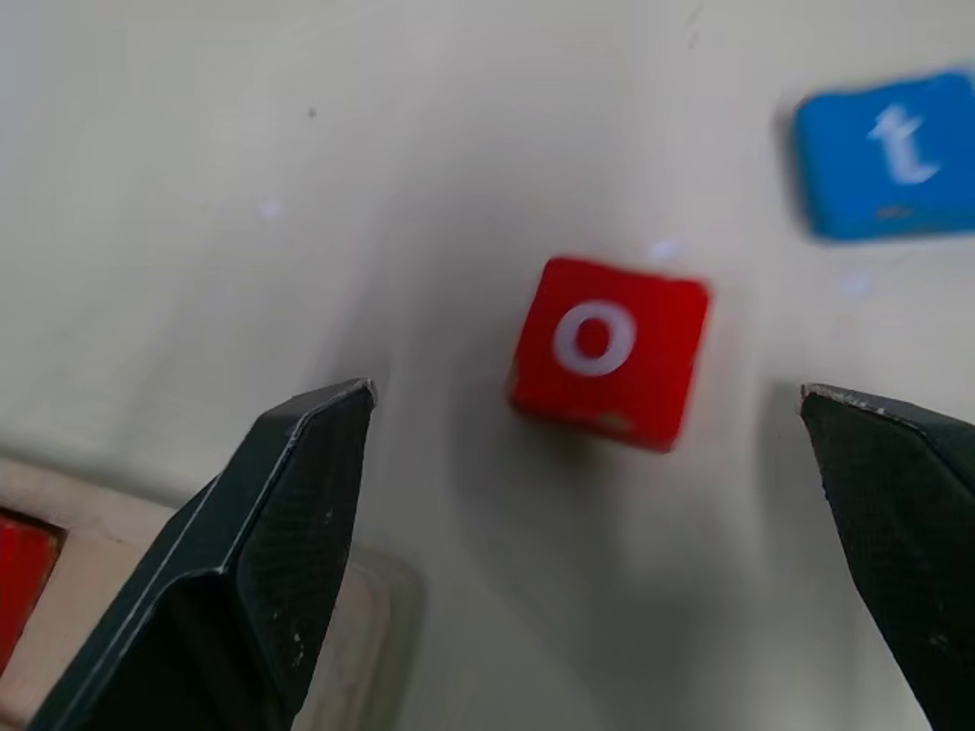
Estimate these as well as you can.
depth from camera for the small red letter tile at (611,335)
[inches] Return JSON.
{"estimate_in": 4.0}
Looking at the picture, what's the actual width of the small red letter tile at (611,335)? [inches] Return JSON.
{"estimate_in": 1.1}
